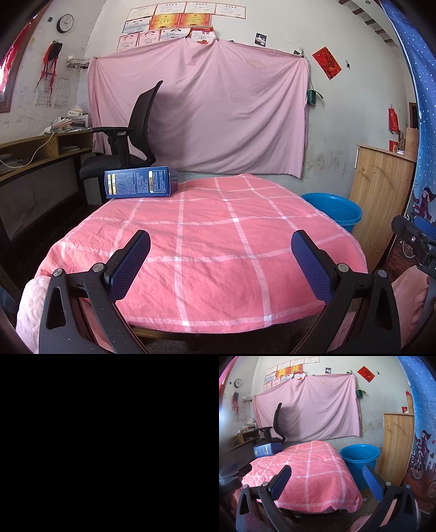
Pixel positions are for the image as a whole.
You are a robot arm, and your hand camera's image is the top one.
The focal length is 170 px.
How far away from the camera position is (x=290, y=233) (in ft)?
0.87

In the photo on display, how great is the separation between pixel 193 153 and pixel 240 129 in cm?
39.5

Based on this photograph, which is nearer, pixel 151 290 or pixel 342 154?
pixel 151 290

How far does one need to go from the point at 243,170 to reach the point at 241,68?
83.9cm

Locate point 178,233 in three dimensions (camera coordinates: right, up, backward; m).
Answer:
(-0.068, -0.084, -0.265)

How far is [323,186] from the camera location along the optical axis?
4.955ft

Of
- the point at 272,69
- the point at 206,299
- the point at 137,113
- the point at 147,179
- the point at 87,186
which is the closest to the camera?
the point at 206,299

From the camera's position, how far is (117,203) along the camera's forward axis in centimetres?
34.5

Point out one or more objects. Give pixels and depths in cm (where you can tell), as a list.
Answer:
- dark blue carton (141, 181): 37.8 cm
- black office chair (128, 144)
- pink checked cloth (212, 245): 24.4 cm
- cluttered desk (40, 153)
- pink sheet (201, 108): 115.0 cm

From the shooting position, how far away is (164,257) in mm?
205

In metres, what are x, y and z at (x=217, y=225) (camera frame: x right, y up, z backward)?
(-0.003, -0.075, -0.294)

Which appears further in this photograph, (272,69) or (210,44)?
(272,69)

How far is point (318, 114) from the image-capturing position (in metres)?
1.28

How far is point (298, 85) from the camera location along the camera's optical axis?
1.13 meters

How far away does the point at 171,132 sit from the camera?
1.17 meters

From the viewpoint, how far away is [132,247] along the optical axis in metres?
0.08

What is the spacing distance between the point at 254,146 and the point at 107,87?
1310 mm

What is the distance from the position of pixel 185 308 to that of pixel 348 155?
2.02 meters
